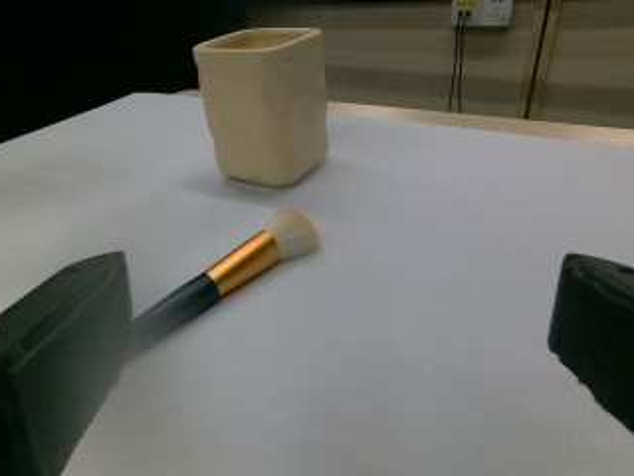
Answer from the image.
(1) So how far away from us is the point at column 139, row 131 in this picture? Reply in plain English.
Solution: Roughly 50.8 centimetres.
(2) Range to the point at column 371, row 383? Reply in plain English.
Solution: The point at column 371, row 383 sits about 19.5 centimetres away.
(3) Which is closer to the camera if you compare the point at column 143, row 70 and the point at column 547, row 397? Reply in plain English.
Solution: The closer one is the point at column 547, row 397.
(4) The point at column 526, row 443 or the point at column 173, row 294, farther from camera? Reply in plain English.
Solution: The point at column 173, row 294 is deeper.
(5) What's the straight distance from the point at column 526, row 443 over to the point at column 464, row 409? Reply in plain English.
Solution: ~2.4 centimetres
(6) What is the distance between the camera and the point at column 464, row 409? Reply in plain English.
Solution: Depth: 18.2 centimetres.
